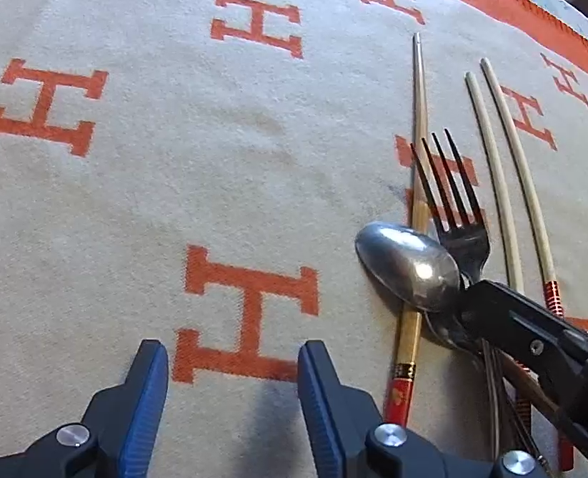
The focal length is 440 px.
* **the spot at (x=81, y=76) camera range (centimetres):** 15.7
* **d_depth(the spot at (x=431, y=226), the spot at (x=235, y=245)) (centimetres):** 3.1
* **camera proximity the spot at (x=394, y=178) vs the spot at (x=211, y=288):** spot at (x=211, y=288)
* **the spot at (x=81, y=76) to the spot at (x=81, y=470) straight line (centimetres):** 15.1
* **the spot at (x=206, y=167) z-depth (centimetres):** 15.7
